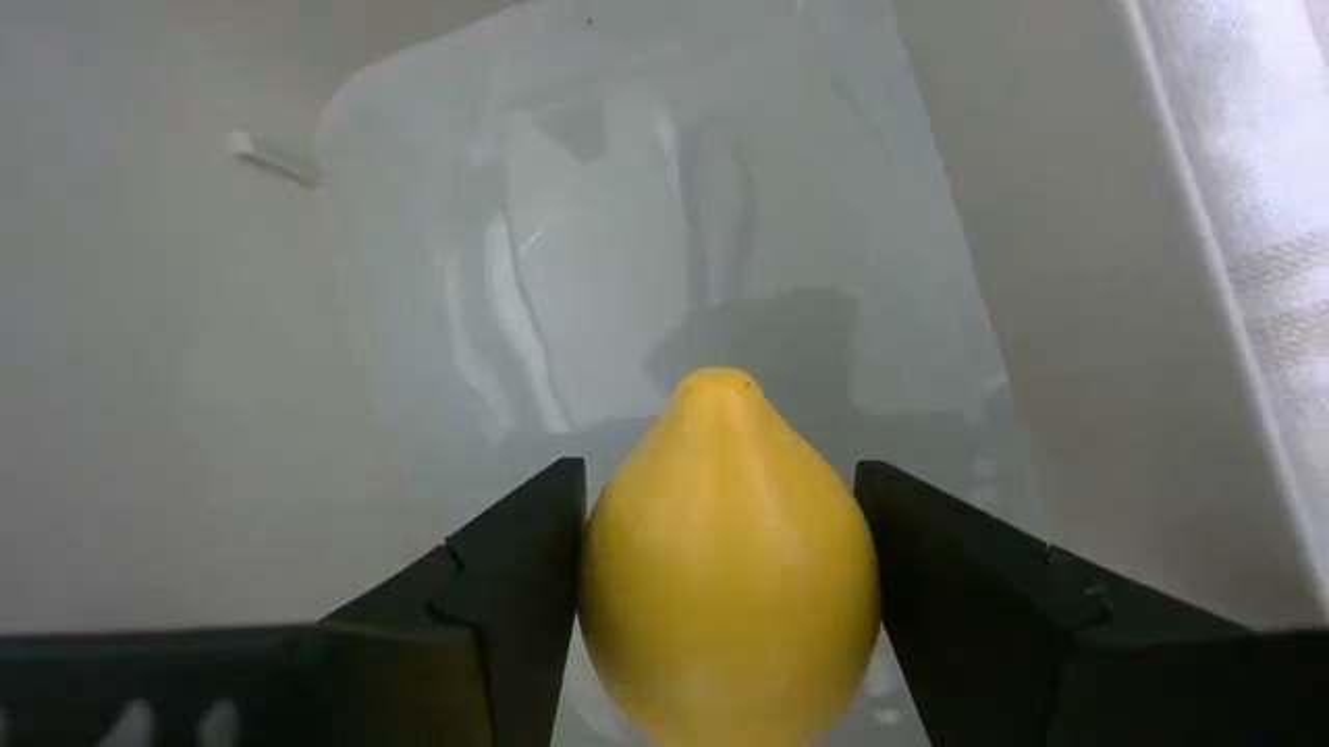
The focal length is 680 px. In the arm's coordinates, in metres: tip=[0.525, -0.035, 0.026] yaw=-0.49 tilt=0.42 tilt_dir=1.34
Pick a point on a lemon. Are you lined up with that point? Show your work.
Lemon: pixel (727, 559)
Where the gripper would land: (731, 497)
Offset right in the image ≈ 0.000 m
Offset up in the image ≈ -0.004 m
Image right, in the arm's axes = (cos(yaw), sin(yaw)) = (cos(-0.49), sin(-0.49)) = (0.882, -0.471)
Image up, in the arm's axes = (-sin(yaw), cos(yaw)) = (0.471, 0.882)
Move = offset right × image right + offset up × image up = 0.000 × (0.882, -0.471) + (-0.004) × (0.471, 0.882) = (-0.002, -0.004) m
Goal = tip + move = (0.525, -0.035) + (-0.002, -0.004) = (0.523, -0.039) m
Length of the move = √((-0.002)² + (-0.004)²) = 0.004 m
Lined up (within 0.02 m)? 0.004 < 0.02, so yes
